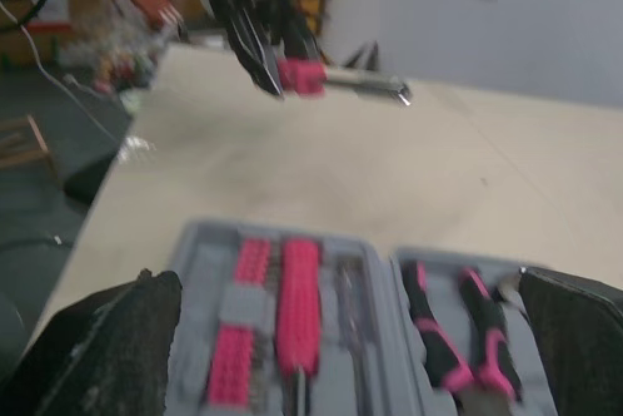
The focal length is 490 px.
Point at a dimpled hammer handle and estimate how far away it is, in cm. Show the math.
Location: (299, 293)
Opposite edges: (278, 307), (319, 309)
Size in pixels = √((319 − 278)² + (309 − 307)²) = 41 px
Actual size ≈ 2.1 cm
Distance from the camera = focal length × actual size ÷ size in pixels = 490 × 2.1 ÷ 41 = 25.1 cm
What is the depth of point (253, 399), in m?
0.212
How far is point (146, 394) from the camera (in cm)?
7.8
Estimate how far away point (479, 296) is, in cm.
29.0
